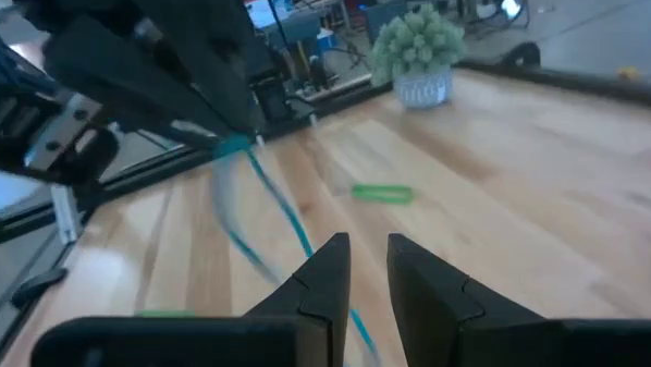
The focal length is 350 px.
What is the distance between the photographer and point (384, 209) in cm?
37.1

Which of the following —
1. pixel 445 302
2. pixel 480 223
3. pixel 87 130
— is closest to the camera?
pixel 445 302

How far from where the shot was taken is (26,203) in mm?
675

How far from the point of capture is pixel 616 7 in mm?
3310

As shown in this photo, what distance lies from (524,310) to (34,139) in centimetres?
20.7

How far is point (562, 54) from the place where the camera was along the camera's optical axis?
2.85m

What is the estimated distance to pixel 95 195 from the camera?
624 millimetres

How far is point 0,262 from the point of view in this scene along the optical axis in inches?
21.52

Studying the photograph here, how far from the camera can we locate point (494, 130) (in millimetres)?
446

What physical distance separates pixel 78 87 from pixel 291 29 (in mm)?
1237

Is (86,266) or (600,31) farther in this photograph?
(600,31)

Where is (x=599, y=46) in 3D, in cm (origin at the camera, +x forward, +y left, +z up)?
(275.4, -219.8, 110.1)

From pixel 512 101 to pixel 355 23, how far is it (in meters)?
4.75

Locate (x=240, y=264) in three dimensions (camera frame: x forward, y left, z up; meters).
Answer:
(0.366, 0.088, -0.083)

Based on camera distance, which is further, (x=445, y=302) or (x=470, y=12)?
(x=470, y=12)

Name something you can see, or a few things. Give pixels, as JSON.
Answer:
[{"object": "teal rubber band", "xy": [271, 205]}]

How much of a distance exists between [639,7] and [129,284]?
460.7 centimetres

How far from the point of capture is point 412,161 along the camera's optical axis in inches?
17.24
